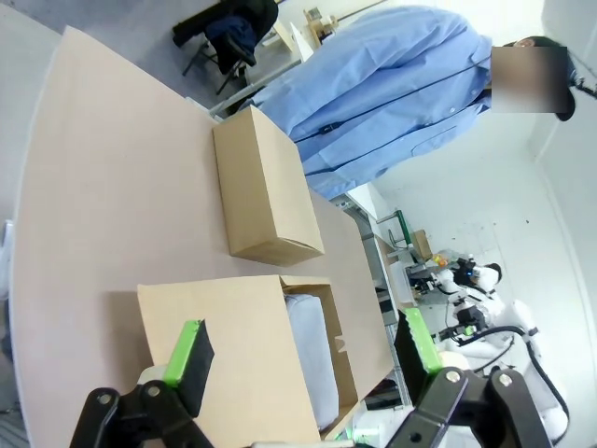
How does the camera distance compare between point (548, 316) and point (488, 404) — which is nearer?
point (488, 404)

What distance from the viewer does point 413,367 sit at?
11.1cm

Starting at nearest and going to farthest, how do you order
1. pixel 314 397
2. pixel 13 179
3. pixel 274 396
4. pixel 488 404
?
pixel 488 404 < pixel 274 396 < pixel 314 397 < pixel 13 179

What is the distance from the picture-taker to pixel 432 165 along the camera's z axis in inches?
132.91

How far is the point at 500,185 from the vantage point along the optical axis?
3.165 metres

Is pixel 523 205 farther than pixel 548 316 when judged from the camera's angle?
Yes

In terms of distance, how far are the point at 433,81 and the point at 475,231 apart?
9.600 feet

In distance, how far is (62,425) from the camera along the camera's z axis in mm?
193

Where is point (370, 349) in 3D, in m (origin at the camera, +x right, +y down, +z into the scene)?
(0.213, 0.355, 0.939)

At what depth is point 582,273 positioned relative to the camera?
97.74 inches

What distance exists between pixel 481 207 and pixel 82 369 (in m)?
3.655

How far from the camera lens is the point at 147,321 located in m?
0.275

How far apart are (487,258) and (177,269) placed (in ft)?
11.052

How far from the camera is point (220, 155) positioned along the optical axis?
540mm

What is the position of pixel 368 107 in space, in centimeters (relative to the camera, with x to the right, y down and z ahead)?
(16.7, -28.7, 75.5)

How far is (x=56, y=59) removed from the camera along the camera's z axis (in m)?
0.290

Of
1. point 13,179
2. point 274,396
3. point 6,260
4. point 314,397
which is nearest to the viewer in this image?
point 6,260

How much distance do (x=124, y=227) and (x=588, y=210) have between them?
3.551 m

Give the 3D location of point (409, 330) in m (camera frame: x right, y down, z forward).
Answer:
(0.043, 0.039, 0.120)

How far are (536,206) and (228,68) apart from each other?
3.217 metres

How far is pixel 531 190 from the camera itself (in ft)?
9.839

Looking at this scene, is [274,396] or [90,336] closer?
[90,336]

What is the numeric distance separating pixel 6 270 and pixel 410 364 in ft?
1.023
